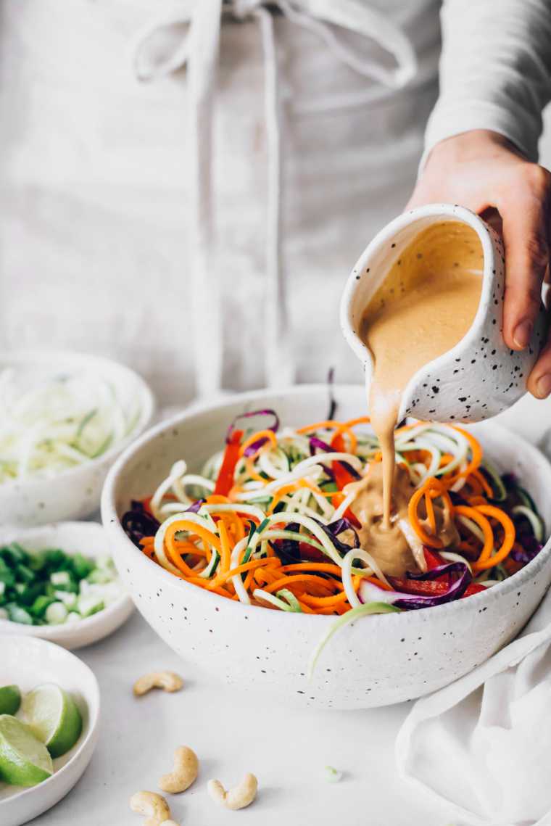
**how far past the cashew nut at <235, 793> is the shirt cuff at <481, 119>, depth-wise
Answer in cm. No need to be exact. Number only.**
14

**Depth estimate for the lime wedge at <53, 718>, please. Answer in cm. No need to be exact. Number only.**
70

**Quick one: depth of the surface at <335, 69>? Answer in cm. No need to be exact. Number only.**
94

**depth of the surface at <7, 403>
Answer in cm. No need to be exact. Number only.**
98

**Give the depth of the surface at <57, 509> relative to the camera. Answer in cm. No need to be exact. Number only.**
88

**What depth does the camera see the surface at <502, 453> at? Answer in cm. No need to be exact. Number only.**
83

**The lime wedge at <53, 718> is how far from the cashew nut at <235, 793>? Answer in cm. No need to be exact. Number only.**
10

